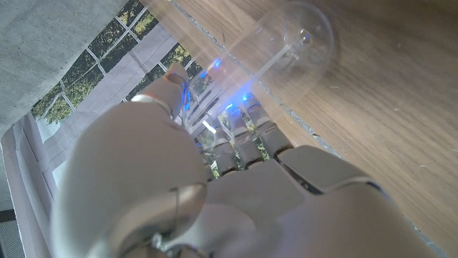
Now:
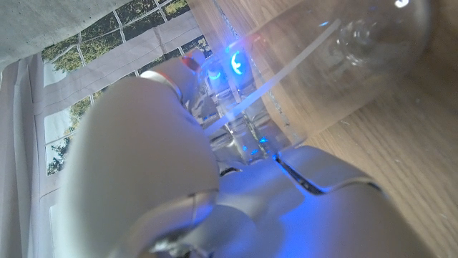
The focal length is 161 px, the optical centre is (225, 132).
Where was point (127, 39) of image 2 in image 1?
[106, 71]
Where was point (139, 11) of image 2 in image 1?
[110, 40]
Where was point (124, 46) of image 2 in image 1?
[107, 79]
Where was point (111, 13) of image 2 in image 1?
[85, 51]
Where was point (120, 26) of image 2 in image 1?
[97, 61]
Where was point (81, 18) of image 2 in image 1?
[58, 66]
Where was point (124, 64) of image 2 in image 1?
[112, 96]
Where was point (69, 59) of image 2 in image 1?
[59, 108]
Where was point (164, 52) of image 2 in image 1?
[145, 72]
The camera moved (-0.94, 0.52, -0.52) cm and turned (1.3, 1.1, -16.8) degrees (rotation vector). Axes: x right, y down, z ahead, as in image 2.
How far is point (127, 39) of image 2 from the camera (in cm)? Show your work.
Match in image 1: (106, 71)
Lens distortion: small, but non-square pixels can throw off triangulation
Estimated depth ≈ 73.2 cm
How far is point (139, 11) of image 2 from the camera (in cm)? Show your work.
Match in image 1: (110, 40)
Lens distortion: small, but non-square pixels can throw off triangulation
Estimated depth ≈ 78.8 cm
